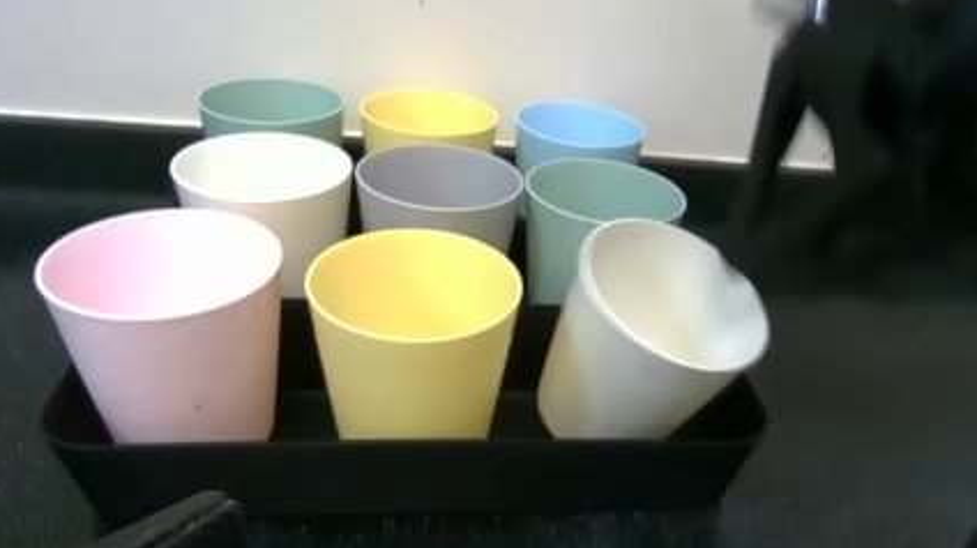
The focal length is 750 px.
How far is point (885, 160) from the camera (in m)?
0.215
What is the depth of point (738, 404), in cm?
31.2
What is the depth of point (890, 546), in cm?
30.4
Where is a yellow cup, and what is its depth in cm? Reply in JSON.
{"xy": [411, 286], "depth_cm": 29.8}
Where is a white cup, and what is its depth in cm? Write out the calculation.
Position in the image: (662, 323)
Edges: (630, 435), (693, 235)
Apparent size = √((693 - 630)² + (435 - 235)²) = 210 px
Real size ≈ 8.3 cm
Distance from the camera = focal length × real size / apparent size = 750 × 8.3 / 210 = 29.6 cm
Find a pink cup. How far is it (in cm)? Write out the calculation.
Position in the image: (160, 279)
Edges: (157, 210), (157, 440)
Apparent size = 440 - 210 = 230 px
Real size ≈ 8.3 cm
Distance from the camera = focal length × real size / apparent size = 750 × 8.3 / 230 = 27.1 cm
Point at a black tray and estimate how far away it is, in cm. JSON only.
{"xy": [309, 473], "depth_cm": 25.9}
